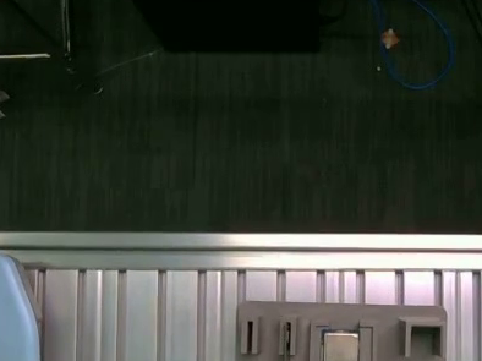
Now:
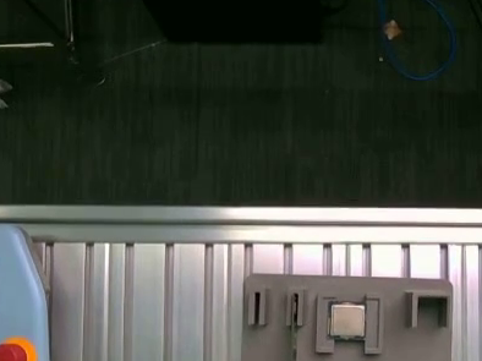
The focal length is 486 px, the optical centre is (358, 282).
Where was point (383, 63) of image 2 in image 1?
[381, 72]
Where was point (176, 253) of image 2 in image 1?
[169, 281]
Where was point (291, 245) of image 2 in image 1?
[285, 272]
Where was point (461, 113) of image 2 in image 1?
[459, 122]
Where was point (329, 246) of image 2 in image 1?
[323, 273]
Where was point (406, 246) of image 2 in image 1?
[400, 273]
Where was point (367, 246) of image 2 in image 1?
[361, 273]
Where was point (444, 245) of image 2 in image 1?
[438, 271]
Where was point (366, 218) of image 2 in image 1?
[360, 244]
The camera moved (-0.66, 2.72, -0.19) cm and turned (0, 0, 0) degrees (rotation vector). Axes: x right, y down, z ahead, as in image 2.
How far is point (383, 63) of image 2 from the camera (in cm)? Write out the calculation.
In image 1: (381, 72)
Lens distortion: small
Corrected for the turn = (381, 72) rotated by (0, 0, 0) degrees = (381, 72)
Shift in y = 72 - 63 = 9 px, too small to triangulate
Depth by eye: about 133.1 cm
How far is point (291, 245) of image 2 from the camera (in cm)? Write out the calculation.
In image 1: (285, 272)
Lens distortion: small
Corrected for the turn = (285, 272) rotated by (0, 0, 0) degrees = (285, 272)
Shift in y = 272 - 245 = 27 px
Pixels from centre = 272 - 282 = -10 px
Depth = (focal length * move down - pixels from centre * move ahead) / shift = (486 * 2.72 - (-10) * (-0.19)) / 27 = (1321.92 - 1.9) / 27 = 1320.02 / 27 = 48.9 cm
